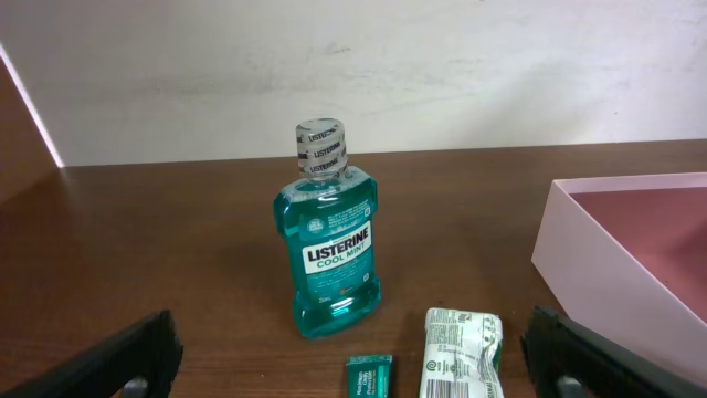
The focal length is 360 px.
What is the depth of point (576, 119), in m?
0.591
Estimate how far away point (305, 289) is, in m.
0.267
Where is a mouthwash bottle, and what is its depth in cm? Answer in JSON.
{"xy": [325, 205], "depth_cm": 23.8}
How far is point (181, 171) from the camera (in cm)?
59.7
